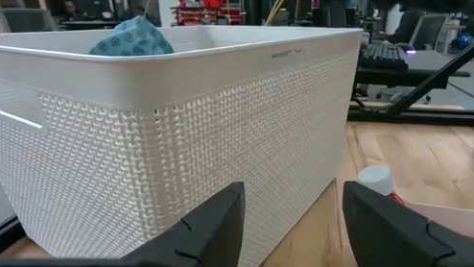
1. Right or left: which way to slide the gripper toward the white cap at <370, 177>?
Right
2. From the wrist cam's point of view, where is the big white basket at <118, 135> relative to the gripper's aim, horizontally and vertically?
Left 9.0 cm, then up 0.0 cm
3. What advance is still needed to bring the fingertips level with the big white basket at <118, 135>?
5.9 cm
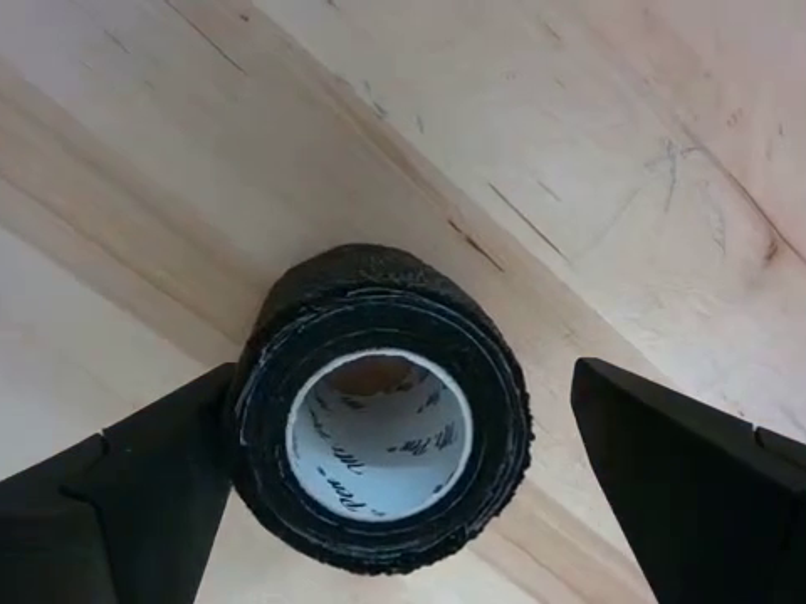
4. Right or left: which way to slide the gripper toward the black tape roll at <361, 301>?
Left
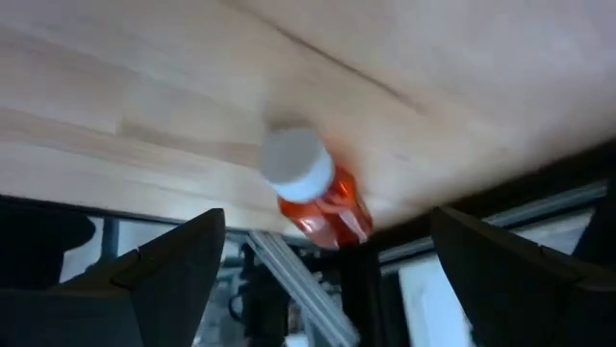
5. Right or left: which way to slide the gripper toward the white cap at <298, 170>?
Left
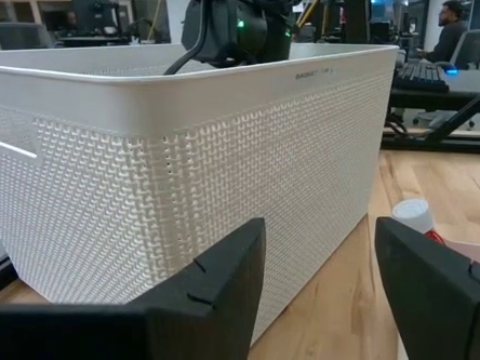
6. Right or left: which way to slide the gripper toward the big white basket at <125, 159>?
Left
